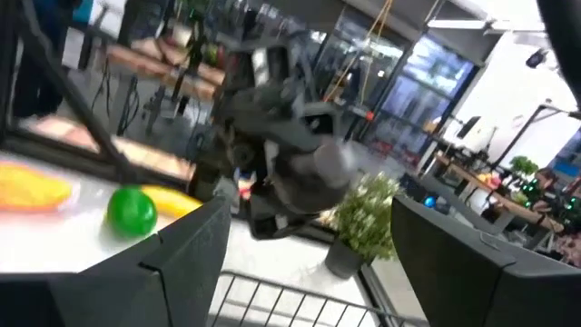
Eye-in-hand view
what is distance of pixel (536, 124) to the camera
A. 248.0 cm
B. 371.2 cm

B.

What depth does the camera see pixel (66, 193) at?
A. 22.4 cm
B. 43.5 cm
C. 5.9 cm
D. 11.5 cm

B.

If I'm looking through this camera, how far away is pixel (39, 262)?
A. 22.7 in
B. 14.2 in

B.

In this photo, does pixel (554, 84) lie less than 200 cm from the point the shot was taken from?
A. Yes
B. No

B.

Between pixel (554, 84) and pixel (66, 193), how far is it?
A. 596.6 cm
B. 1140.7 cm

A.

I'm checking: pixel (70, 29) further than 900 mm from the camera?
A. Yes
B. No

A.

